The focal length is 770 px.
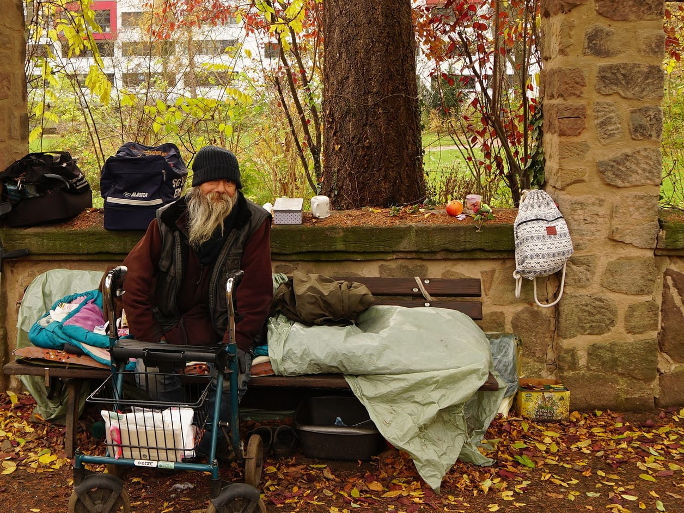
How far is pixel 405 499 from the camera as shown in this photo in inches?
137

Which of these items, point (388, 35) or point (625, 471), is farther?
point (388, 35)

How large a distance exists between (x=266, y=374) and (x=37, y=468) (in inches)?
49.4

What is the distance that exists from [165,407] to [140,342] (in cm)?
30

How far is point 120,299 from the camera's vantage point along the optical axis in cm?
405

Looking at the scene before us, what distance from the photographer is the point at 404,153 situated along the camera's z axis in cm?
574

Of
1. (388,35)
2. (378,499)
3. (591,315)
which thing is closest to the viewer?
(378,499)

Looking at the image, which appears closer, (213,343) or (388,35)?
(213,343)

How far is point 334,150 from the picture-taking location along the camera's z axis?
19.3ft

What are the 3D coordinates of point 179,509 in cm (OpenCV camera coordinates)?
(-71, 110, 336)

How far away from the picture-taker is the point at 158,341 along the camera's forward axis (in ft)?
11.9

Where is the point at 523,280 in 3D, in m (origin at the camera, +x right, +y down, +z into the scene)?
(0.97, 0.13, 4.27)

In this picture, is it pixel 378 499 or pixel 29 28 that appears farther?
pixel 29 28

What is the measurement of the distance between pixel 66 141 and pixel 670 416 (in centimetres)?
816

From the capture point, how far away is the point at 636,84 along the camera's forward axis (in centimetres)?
403

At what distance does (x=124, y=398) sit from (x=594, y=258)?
101 inches

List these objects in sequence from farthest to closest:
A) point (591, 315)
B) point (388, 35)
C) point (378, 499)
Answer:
point (388, 35) > point (591, 315) > point (378, 499)

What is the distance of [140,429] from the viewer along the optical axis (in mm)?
3080

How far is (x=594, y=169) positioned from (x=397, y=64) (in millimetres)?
2090

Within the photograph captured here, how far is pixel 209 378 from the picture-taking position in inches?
130

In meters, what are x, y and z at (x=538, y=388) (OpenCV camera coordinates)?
(1.05, 0.71, 4.28)

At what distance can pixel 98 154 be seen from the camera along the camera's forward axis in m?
8.21

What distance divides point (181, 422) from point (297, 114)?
4738mm
